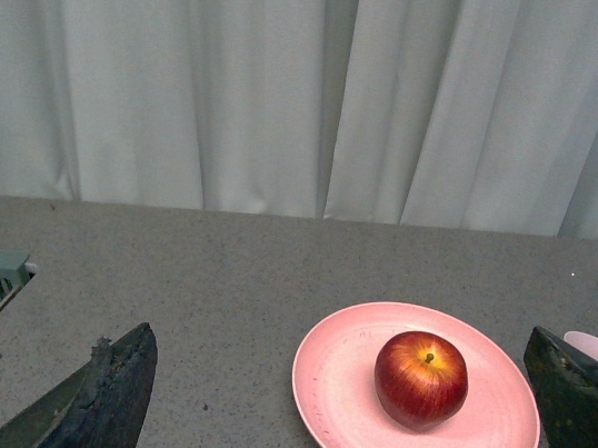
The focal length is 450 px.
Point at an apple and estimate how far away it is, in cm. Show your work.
Location: (419, 369)
Opposite edges: (421, 331), (421, 430)
Size in pixels = 430 − 331 = 99 px
True size ≈ 8.4 cm
Distance = focal length × true size ÷ size in pixels = 450 × 8.4 ÷ 99 = 38.2 cm
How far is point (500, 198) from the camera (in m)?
0.700
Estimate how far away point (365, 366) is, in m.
0.457
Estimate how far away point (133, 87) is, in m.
0.629
